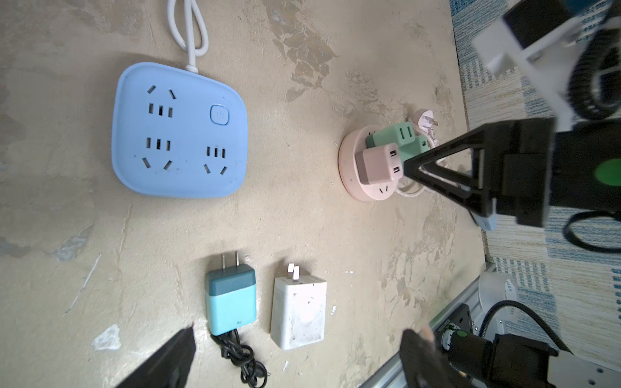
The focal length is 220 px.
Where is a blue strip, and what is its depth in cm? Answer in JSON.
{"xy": [178, 130], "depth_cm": 16.2}
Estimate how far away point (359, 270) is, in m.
0.311
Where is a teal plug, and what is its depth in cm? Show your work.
Pixel: (231, 299)
Edge pixels: (205, 294), (256, 293)
Size in pixels = √((256 − 205)² + (294 − 293)²) = 51 px
Actual size ≈ 4.2 cm
Distance from the camera = focal length × actual size ÷ size in pixels = 220 × 4.2 ÷ 51 = 18.1 cm
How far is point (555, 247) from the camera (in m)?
0.495
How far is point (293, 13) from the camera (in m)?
0.255
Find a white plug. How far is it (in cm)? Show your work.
Pixel: (298, 310)
Edge pixels: (272, 305), (325, 309)
Size in pixels = √((325 − 272)² + (309 − 305)²) = 53 px
Actual size ≈ 5.7 cm
Distance from the camera = focal length × actual size ÷ size in pixels = 220 × 5.7 ÷ 53 = 23.7 cm
